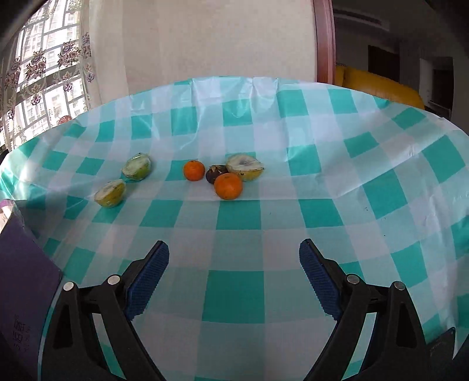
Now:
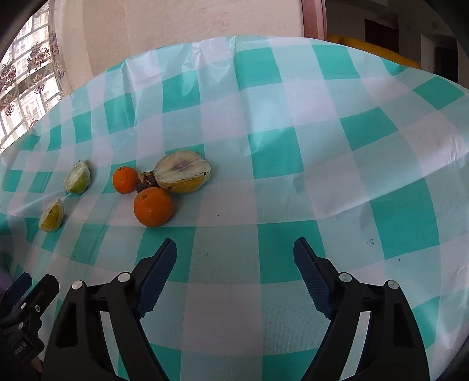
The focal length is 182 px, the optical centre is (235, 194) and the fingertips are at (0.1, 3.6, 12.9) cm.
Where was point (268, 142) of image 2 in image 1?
[298, 153]
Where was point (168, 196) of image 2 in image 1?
[240, 180]
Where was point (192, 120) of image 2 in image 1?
[245, 134]
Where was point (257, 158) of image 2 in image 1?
[292, 163]
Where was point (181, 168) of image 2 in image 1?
[245, 164]
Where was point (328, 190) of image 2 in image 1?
[337, 181]
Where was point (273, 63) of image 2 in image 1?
[303, 101]
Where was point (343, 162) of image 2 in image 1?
[345, 165]
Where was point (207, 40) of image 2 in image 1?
[258, 78]
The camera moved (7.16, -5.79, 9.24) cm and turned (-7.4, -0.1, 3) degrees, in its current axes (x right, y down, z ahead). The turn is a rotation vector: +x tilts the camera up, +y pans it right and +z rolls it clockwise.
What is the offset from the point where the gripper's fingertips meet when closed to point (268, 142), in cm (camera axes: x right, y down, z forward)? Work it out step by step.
Match in image 1: (298, 153)
Lens distortion: too large to triangulate
Depth: about 20.1 cm
Right of the camera: about 3.7 cm
Down from the camera: about -6.0 cm
From the fingertips = (right, down, depth) - fingertips = (3.7, -6.0, 20.1) - (0.1, 3.6, 12.9) = (3.6, -9.6, 7.2) cm
Between the fingers? no
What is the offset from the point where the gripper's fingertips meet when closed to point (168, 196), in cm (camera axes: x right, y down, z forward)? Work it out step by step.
Match in image 1: (240, 180)
Lens distortion: small
Corrected for the turn = (240, 180) rotated by (7.4, 0.1, -3) degrees = (239, 156)
Shift in x = 239 - 168 = 71 px
Pixels from centre = 239 - 235 = 4 px
Depth = (focal length * move right - pixels from centre * move ahead) / shift = (182 * 7.16 - 4 * 9.24) / 71 = (1303.12 - 36.96) / 71 = 1266.16 / 71 = 17.8 cm
Right of the camera: about -6.8 cm
Down from the camera: about 0.2 cm
From the fingertips = (right, down, depth) - fingertips = (-6.8, 0.2, 17.8) - (0.1, 3.6, 12.9) = (-6.9, -3.4, 4.9) cm
Between the fingers? no
